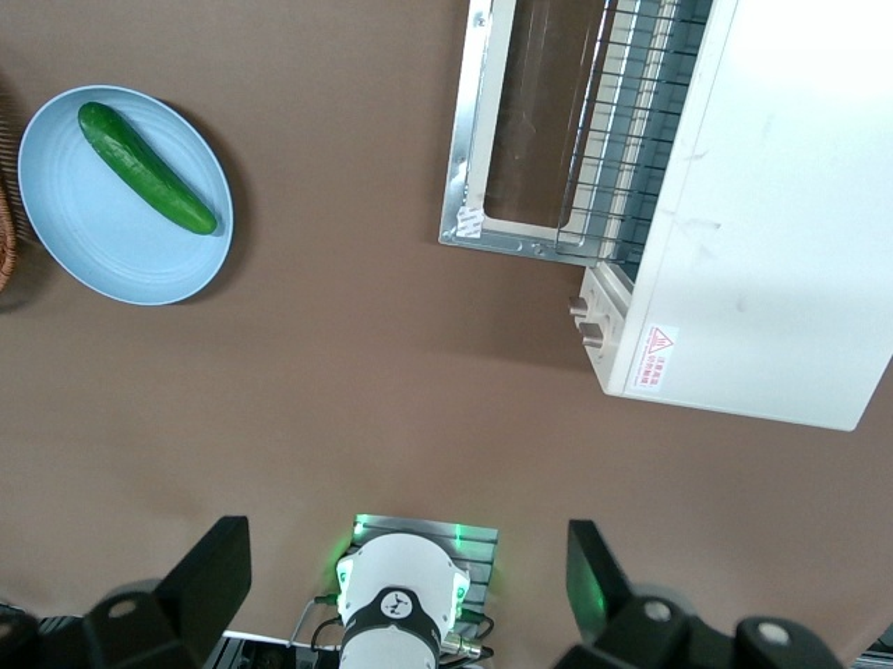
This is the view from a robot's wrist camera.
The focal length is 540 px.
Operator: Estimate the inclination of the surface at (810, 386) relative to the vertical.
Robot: ~89 degrees
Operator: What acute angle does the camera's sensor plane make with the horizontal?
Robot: ~22 degrees
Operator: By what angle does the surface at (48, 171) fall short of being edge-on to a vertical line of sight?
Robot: ~64 degrees
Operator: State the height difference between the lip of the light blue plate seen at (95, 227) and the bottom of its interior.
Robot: ~20mm
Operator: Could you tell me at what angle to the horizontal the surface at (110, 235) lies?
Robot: ~2 degrees
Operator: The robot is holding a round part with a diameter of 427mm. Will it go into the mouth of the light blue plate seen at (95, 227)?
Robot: no
